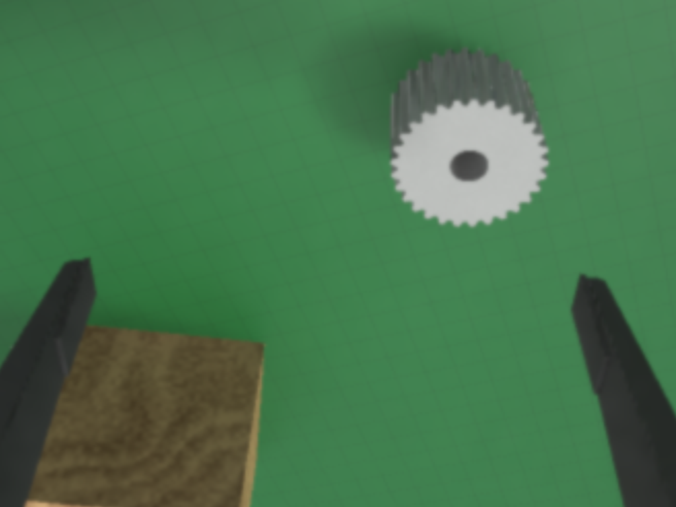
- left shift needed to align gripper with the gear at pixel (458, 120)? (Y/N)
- N
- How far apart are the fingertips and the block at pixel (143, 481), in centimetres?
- around 9.4 cm
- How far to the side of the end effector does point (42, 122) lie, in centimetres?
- left by 7.2 cm
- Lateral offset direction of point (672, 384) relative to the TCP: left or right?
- right
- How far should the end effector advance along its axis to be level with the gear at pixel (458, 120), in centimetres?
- around 3.9 cm
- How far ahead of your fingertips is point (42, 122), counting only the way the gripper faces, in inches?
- around 2.5 in
